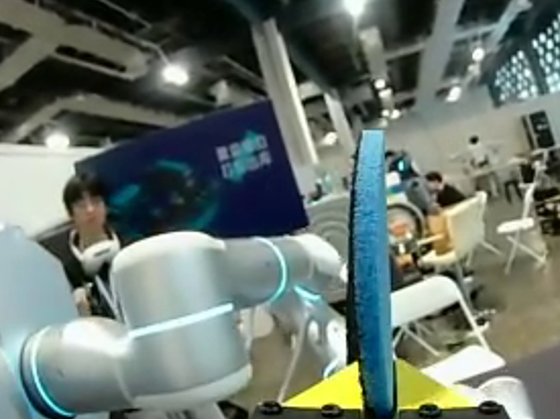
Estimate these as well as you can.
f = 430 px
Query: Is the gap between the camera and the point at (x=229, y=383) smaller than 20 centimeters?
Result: No
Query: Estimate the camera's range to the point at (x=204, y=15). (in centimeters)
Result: About 586.1 centimeters
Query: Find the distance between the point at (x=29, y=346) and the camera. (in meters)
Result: About 0.472 meters
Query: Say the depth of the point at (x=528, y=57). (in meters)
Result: About 6.342 meters
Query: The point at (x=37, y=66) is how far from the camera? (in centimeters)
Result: About 500.2 centimeters
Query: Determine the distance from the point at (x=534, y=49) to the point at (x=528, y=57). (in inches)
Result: About 10.6 inches
